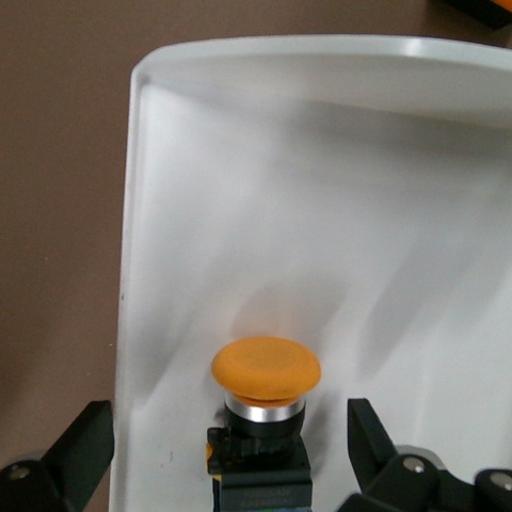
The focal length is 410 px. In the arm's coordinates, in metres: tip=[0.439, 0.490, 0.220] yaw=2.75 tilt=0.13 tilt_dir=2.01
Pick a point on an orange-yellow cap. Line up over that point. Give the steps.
Orange-yellow cap: at (266, 370)
Where the gripper would land: (230, 407)
Gap right in the image: about 0.013 m
Gap up in the image: about 0.021 m
Image right, in the arm's axes = (cos(yaw), sin(yaw)) = (cos(2.75), sin(2.75)) = (-0.924, 0.382)
Image up, in the arm's axes = (-sin(yaw), cos(yaw)) = (-0.382, -0.924)
Move = gap right * image right + gap up * image up = 0.013 * (-0.924, 0.382) + 0.021 * (-0.382, -0.924) = (-0.020, -0.014) m
Goal = tip + move = (0.439, 0.490) + (-0.020, -0.014) = (0.419, 0.476) m
Length of the move = sqrt((-0.020)^2 + (-0.014)^2) = 0.024 m
Lined up before the move (within 0.02 m)? 0.024 >= 0.02, so no
